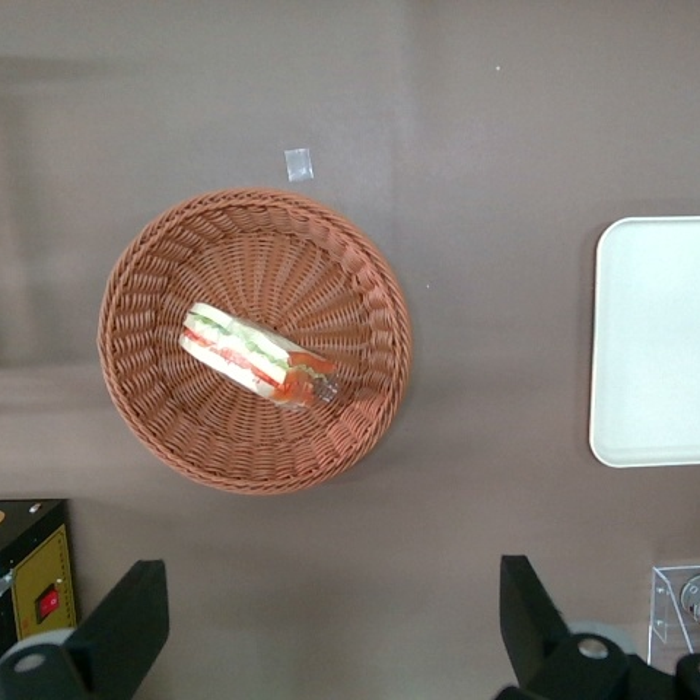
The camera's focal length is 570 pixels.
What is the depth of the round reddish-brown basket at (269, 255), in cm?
53.9
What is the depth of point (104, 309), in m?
0.528
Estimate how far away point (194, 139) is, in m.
0.558
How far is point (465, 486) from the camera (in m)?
0.621
